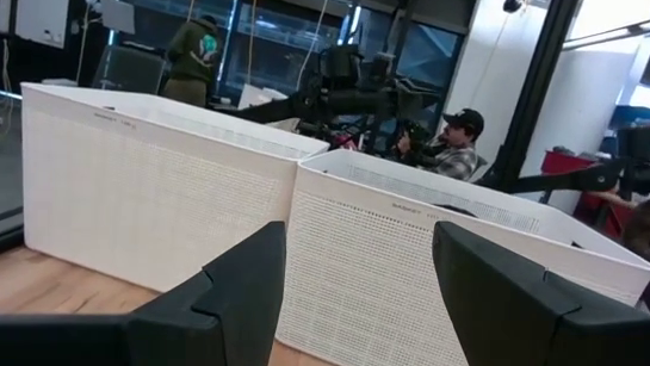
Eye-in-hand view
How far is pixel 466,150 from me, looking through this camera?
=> About 2.346 metres.
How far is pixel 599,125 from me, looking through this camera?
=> About 3.862 metres.
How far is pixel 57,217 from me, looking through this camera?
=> About 0.499 metres.
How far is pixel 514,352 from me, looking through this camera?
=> About 0.067 metres.
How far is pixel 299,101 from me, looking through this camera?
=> About 0.769 metres.
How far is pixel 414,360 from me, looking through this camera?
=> About 0.429 metres.
